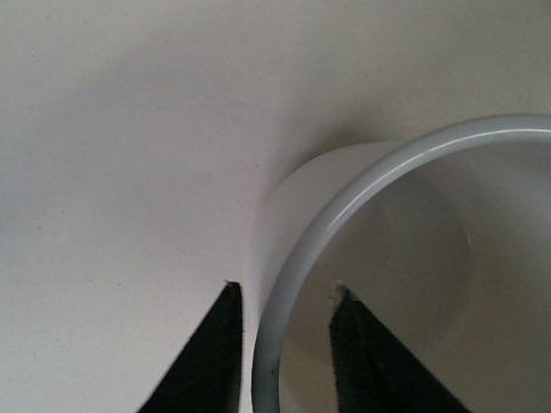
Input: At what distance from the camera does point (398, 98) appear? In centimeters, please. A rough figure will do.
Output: About 17 cm.
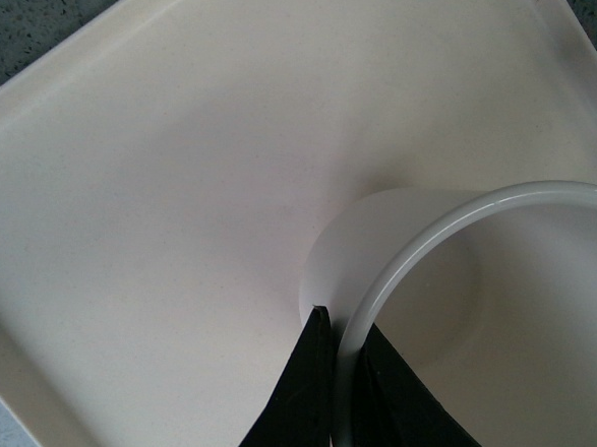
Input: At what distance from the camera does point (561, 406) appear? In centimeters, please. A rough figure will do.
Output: About 12 cm.
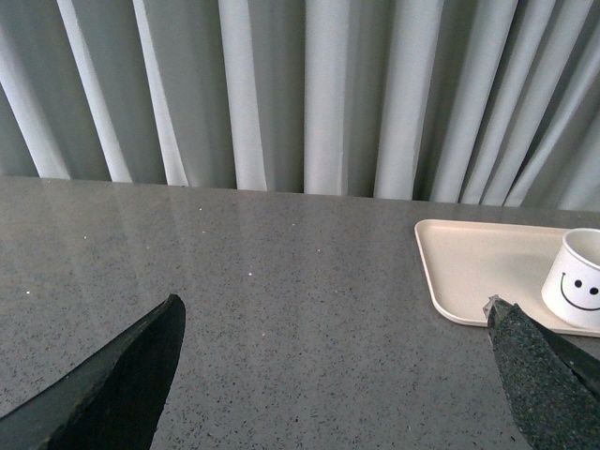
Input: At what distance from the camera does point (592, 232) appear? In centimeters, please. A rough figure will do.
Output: About 43 cm.
